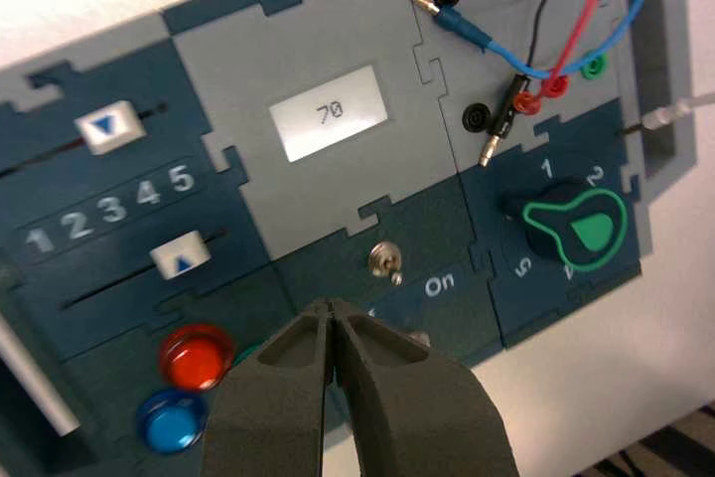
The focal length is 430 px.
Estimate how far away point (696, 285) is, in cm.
39.4
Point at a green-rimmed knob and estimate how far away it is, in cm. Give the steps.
Location: (573, 219)
Edges: (530, 243), (625, 210)
Apparent size = sqrt((625 - 530)^2 + (243 - 210)^2) = 101 px
True size: about 4.8 cm
Distance = focal length * true size / apparent size = 430 * 4.8 / 101 = 20.4 cm
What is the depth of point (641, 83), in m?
0.225
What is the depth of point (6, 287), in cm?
16.9
